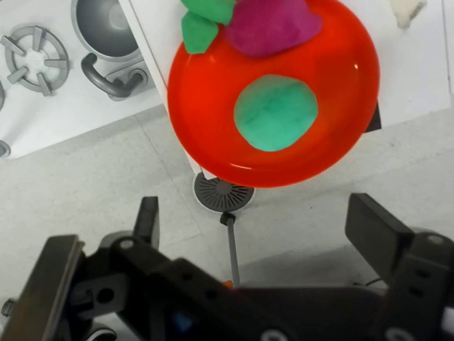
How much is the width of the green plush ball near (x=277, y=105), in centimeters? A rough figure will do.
Roughly 6 cm
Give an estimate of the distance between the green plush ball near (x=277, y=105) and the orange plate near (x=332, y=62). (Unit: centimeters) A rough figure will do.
Roughly 8 cm
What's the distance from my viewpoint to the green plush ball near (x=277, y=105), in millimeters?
Roughly 268 mm
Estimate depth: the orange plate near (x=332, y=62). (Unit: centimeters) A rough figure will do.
Roughly 30 cm
